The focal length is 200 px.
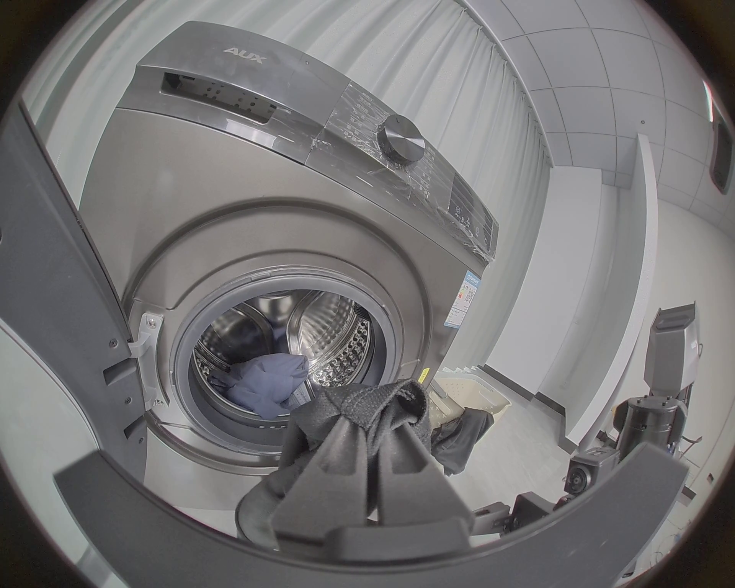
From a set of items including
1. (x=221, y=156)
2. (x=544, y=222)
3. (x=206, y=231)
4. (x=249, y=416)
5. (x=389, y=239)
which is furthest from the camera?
(x=544, y=222)

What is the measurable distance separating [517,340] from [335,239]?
96.73 inches

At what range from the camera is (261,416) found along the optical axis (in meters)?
0.301

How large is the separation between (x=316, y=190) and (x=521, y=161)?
204.5cm

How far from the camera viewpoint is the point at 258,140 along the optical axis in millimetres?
133

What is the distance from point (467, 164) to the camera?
0.970 meters

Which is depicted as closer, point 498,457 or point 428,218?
point 428,218

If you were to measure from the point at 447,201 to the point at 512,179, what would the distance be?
5.418ft

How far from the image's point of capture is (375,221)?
21.6 cm

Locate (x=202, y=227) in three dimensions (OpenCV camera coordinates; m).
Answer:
(-0.149, -0.059, 0.143)

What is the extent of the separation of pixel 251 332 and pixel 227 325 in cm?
7.0

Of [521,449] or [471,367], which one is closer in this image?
[521,449]

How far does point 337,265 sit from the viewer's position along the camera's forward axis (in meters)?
0.225

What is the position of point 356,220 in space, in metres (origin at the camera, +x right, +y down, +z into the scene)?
(-0.012, -0.079, 0.211)

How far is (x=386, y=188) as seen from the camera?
20.6 cm

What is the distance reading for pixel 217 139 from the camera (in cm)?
11.6

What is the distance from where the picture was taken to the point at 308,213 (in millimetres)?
187

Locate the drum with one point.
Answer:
(329, 337)
